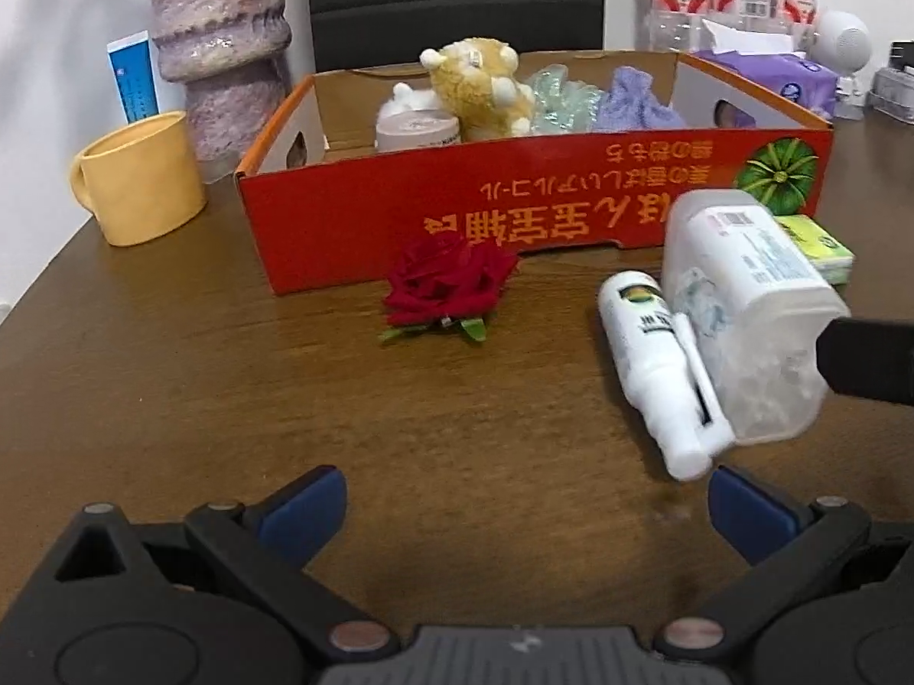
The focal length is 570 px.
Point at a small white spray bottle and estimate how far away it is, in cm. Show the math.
Pixel: (663, 376)
Endpoints: (622, 389), (700, 359)
Size in pixels = √((700 - 622)² + (389 - 359)²) = 84 px
Actual size ≈ 3.0 cm
Depth = focal length × actual size / size in pixels = 570 × 3.0 / 84 = 20.4 cm
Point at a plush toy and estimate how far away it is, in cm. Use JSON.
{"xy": [472, 73], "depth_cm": 32.5}
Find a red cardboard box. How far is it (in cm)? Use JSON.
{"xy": [332, 210], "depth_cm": 26.1}
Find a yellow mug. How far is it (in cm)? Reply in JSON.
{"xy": [136, 180], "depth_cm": 32.8}
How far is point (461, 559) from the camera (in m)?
0.165
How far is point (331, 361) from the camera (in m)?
0.242
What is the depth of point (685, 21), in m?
0.515
